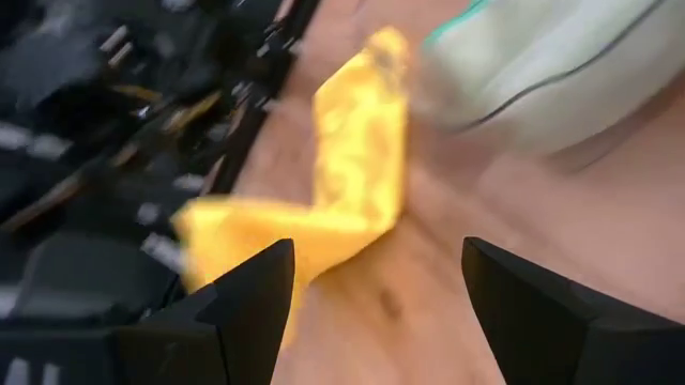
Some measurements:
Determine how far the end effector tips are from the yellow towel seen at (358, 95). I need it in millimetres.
approximately 301 mm
